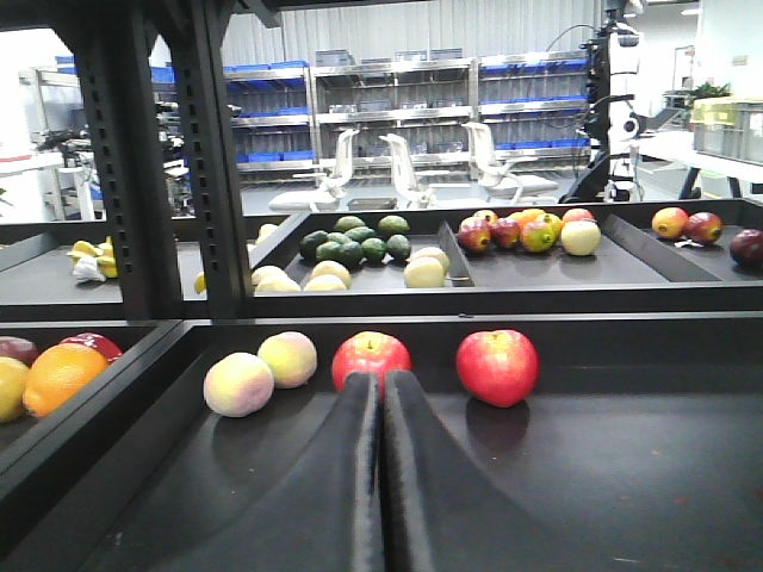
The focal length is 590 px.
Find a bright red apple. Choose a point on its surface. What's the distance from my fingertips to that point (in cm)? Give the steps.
Where the fingertips would meet: pixel (378, 415), depth ≈ 12.0 cm
Bright red apple: pixel (703, 227), depth ≈ 132.9 cm
Ahead = object depth − fingertip depth = 132.9 − 12.0 = 120.9 cm
Right of the fingertips ≈ 73.1 cm
Down from the fingertips ≈ -12.3 cm
Distance = √(ahead² + right² + down²) = √(120.9² + 73.1² + (-12.3)²) = 141.8 cm
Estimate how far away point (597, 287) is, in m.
0.91
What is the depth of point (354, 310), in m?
0.94
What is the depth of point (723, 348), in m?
0.79
